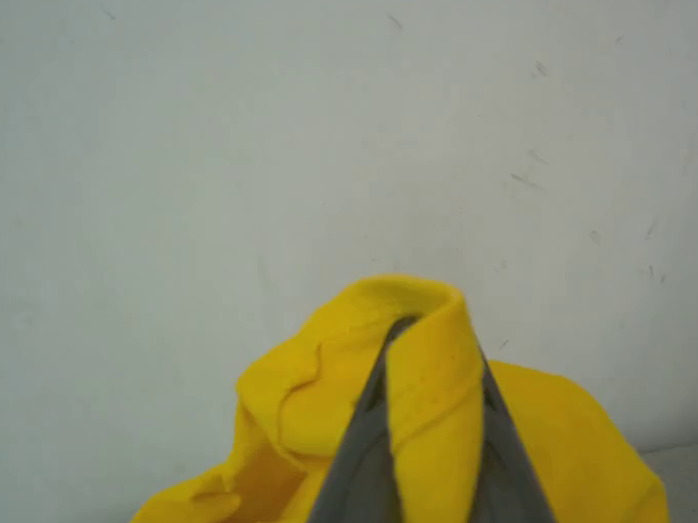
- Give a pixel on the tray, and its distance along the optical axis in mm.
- not in this picture
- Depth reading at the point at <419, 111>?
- approx. 417 millimetres
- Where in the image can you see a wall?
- <205, 108>
